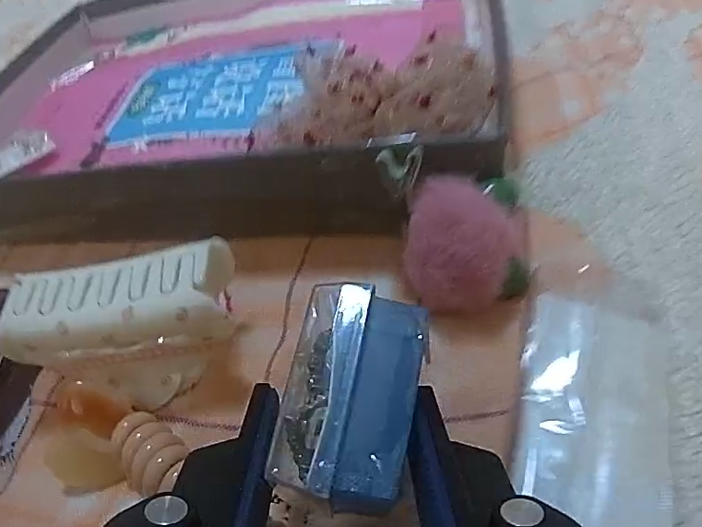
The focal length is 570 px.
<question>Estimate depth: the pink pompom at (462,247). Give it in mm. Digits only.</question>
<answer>149</answer>
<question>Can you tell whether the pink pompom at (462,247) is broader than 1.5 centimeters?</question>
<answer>Yes.</answer>
